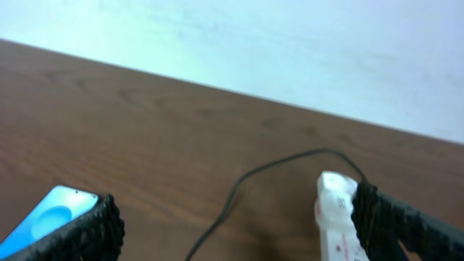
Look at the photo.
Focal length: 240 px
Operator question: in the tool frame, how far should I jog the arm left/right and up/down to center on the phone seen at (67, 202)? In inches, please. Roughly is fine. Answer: Go 9 inches left and 6 inches down.
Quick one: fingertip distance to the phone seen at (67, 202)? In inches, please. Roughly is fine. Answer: The gap is 13 inches.
